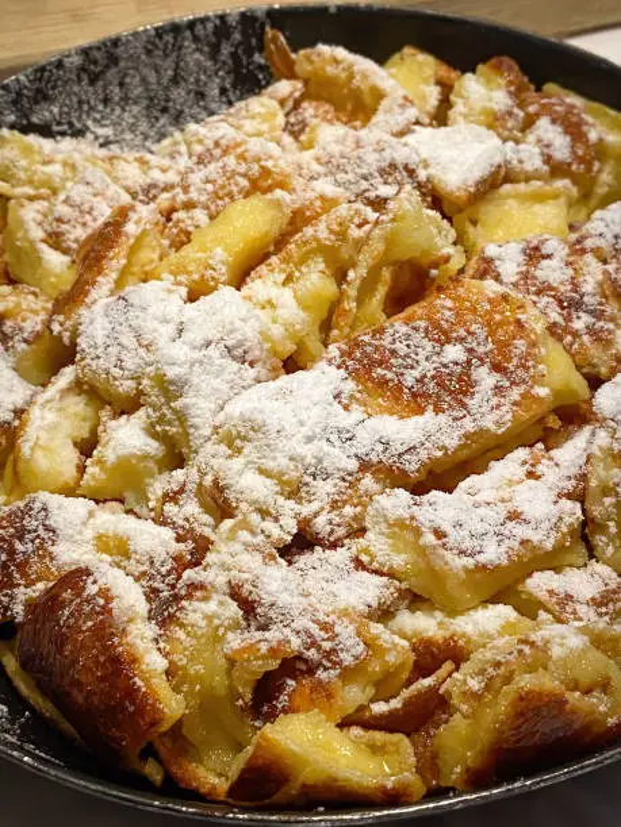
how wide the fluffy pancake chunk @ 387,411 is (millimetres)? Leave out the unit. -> 48
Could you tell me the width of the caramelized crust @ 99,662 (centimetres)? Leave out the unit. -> 3.4
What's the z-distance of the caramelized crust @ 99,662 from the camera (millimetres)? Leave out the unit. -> 391
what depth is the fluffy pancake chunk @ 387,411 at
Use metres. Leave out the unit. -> 0.432
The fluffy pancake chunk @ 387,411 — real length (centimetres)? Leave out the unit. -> 11.5
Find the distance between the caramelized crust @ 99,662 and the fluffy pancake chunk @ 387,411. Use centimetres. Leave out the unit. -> 11.7
